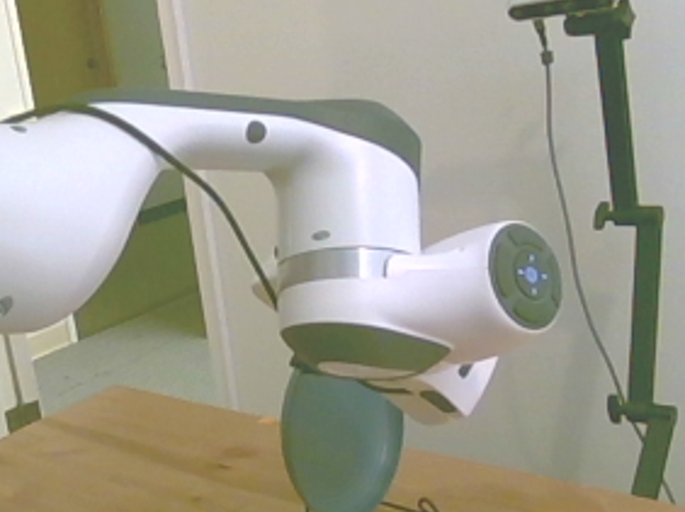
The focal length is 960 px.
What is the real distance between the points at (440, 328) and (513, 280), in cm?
5.3
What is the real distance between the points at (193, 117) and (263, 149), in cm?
5.8
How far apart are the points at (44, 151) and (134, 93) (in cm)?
8.3
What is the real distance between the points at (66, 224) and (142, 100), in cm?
10.4
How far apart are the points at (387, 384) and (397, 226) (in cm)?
22.7
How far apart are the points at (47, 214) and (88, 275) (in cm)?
3.8
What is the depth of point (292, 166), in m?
0.61
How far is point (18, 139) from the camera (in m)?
0.46
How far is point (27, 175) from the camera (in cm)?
45.0
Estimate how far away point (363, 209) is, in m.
0.59
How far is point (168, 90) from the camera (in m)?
0.54
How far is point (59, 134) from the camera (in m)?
0.48
